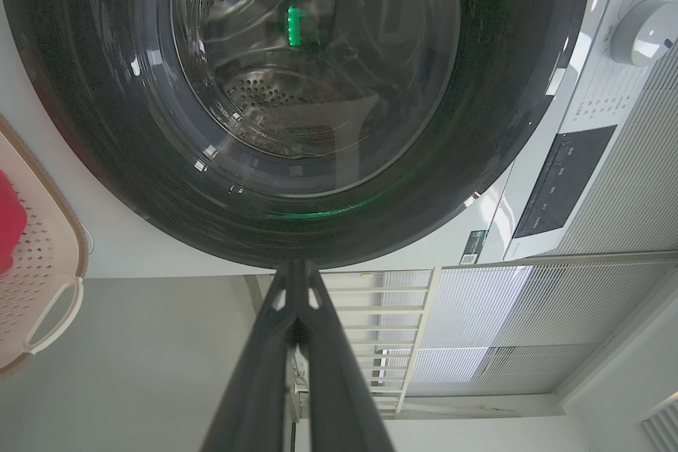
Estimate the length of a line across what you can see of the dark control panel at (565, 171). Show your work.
Actual size ≈ 15.2 cm
Opposite edges: (532, 235), (587, 129)
Apparent size = √((587 − 532)² + (235 − 129)²) = 119 px
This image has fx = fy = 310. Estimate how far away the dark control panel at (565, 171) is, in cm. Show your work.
Distance = focal length × actual size / apparent size = 310 × 15.2 / 119 = 39.6 cm
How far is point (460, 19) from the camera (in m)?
0.267
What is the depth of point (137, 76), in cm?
30.3
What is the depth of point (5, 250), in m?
0.339
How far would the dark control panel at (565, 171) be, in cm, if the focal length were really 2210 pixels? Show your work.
Distance = focal length × actual size / apparent size = 2210 × 15.2 / 119 = 282.3 cm
